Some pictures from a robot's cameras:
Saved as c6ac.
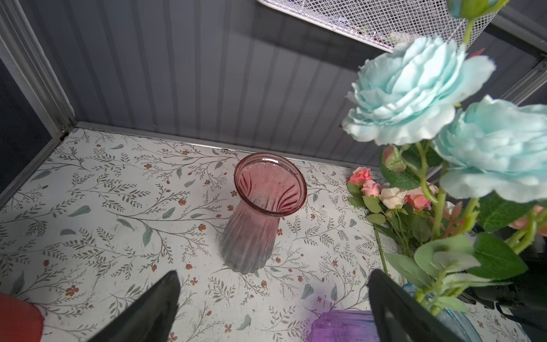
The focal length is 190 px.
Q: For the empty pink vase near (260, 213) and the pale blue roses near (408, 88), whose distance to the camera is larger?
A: The empty pink vase.
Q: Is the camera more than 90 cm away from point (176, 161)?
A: No.
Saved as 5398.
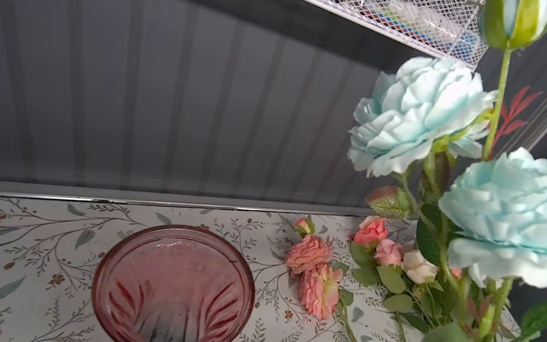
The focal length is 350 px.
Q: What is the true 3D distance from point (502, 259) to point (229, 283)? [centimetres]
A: 19.9 cm.
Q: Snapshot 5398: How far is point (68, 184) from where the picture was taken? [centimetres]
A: 57.7 cm.
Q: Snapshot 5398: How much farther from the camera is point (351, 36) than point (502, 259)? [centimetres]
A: 39.6 cm.
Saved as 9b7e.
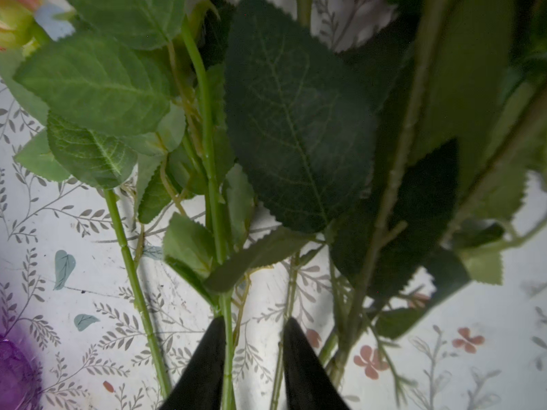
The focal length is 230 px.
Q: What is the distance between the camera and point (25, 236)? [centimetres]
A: 15.8 cm.
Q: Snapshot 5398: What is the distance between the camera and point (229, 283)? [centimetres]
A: 26.6 cm.
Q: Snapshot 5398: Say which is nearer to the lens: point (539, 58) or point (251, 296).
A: Point (251, 296).
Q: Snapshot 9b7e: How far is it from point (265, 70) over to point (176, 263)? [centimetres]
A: 7.7 cm.
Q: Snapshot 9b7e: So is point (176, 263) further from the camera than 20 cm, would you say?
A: No.
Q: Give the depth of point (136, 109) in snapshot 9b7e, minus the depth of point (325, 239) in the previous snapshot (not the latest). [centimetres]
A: -53.8 cm.
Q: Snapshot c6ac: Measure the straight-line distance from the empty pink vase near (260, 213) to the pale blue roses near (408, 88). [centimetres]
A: 17.2 cm.
